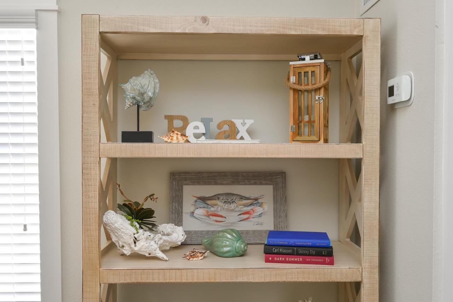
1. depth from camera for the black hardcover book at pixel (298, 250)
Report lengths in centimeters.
Depth: 164.7 centimeters.
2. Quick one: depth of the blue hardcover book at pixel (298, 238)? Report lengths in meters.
Depth: 1.667 meters.
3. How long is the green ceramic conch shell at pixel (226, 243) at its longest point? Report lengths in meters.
Roughly 0.164 meters.
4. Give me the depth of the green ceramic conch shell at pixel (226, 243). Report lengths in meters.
Estimated at 1.714 meters.
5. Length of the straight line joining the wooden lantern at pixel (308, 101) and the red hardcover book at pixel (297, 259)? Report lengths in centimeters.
Straight line: 55.5 centimeters.
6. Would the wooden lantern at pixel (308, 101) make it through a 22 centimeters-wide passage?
yep
